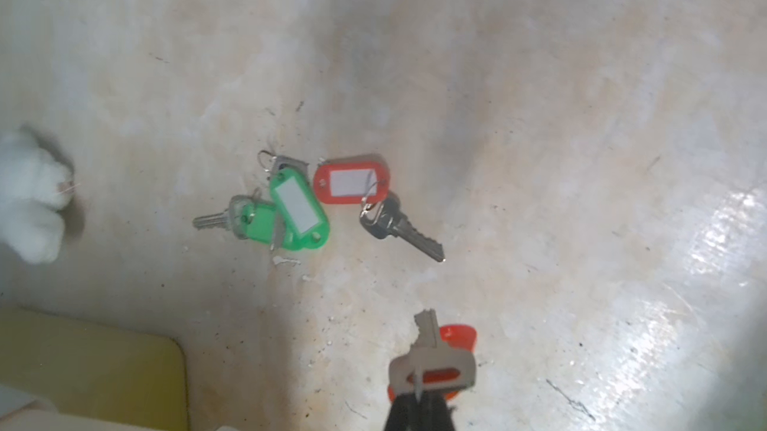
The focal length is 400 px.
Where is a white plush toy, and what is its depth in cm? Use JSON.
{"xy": [25, 207], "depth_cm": 27.2}
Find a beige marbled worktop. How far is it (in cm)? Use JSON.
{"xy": [620, 91], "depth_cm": 18.1}
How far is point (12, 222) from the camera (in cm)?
26.7
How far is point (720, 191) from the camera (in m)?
0.172
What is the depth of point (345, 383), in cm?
24.1
